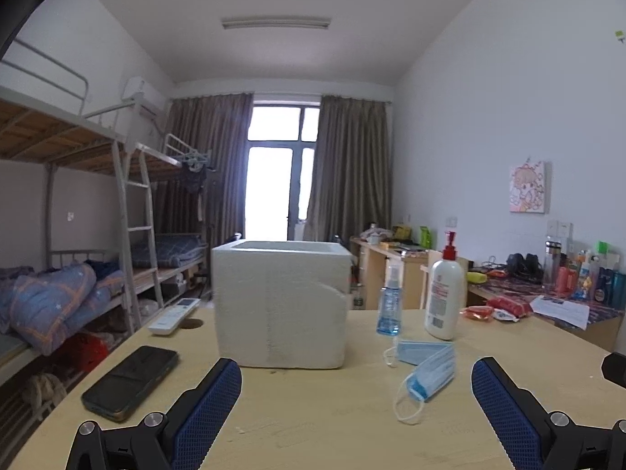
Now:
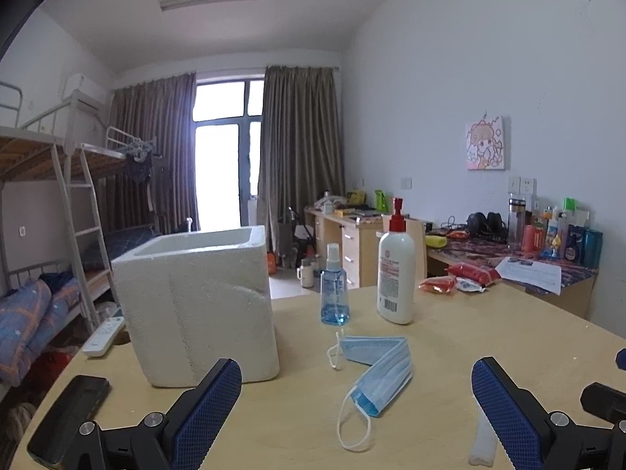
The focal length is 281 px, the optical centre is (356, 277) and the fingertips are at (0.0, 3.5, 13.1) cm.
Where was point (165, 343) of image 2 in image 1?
[249, 325]
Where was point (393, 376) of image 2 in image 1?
[441, 371]
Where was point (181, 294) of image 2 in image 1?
[275, 285]
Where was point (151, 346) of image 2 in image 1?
[235, 325]
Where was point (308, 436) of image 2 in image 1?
[369, 410]
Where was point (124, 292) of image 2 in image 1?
[221, 275]
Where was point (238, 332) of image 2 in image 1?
[317, 322]
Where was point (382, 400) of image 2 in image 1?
[431, 387]
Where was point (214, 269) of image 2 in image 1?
[308, 269]
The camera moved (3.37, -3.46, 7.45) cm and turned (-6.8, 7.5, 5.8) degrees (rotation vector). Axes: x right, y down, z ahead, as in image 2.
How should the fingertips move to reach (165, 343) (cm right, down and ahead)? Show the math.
Same point in image 1: (249, 325)
Lens distortion: too large to triangulate
Depth ≈ 24.9 cm
Right of the camera ≈ -20.9 cm
Down from the camera ≈ 7.2 cm
Offset = (right, down, depth) − fingertips = (-20.9, 7.2, 24.9) − (0.0, 3.5, 13.1) = (-20.9, 3.7, 11.8) cm
Is that point where the fingertips would close? no
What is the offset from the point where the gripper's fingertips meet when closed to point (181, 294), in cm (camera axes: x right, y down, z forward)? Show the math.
Same point in image 1: (275, 285)
Lens distortion: too large to triangulate
Depth ≈ 24.1 cm
Right of the camera ≈ -17.5 cm
Down from the camera ≈ 1.6 cm
Offset = (right, down, depth) − fingertips = (-17.5, 1.6, 24.1) − (0.0, 3.5, 13.1) = (-17.5, -1.9, 11.0) cm
Is that point where the fingertips would close? no
